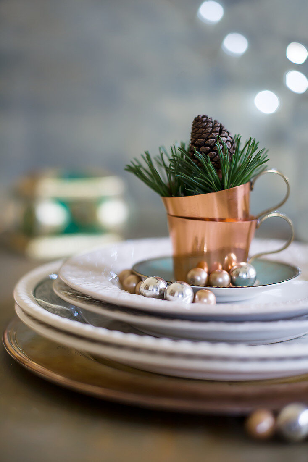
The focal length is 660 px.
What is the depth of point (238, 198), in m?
0.469
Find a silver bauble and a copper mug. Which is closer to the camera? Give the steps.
Silver bauble: pixel (179, 292), depth ≈ 41.7 cm
Copper mug: pixel (214, 240), depth ≈ 46.6 cm
Depths: 41.7 < 46.6
Closer to the camera: silver bauble
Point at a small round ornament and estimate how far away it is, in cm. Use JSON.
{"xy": [260, 424], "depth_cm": 34.2}
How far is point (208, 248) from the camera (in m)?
0.469
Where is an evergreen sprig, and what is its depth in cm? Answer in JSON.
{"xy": [202, 175], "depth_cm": 45.8}
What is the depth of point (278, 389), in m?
0.363
